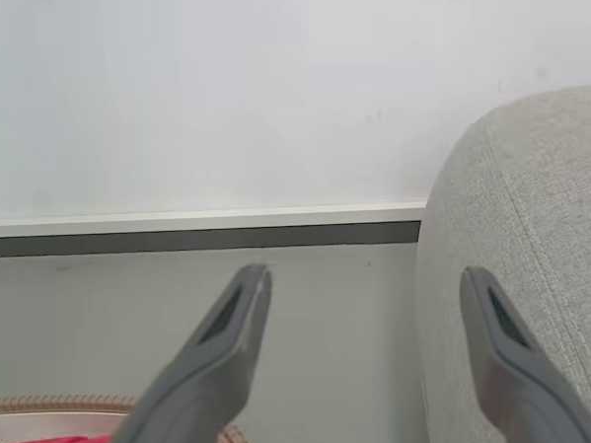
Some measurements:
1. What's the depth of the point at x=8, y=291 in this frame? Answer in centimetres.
76.6cm
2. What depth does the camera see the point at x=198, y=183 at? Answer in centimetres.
70.8cm
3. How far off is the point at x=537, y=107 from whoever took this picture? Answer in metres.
0.319m
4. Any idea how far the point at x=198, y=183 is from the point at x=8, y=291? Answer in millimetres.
330mm
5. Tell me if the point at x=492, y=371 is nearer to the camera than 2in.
nope
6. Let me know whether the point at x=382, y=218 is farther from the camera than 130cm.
nope
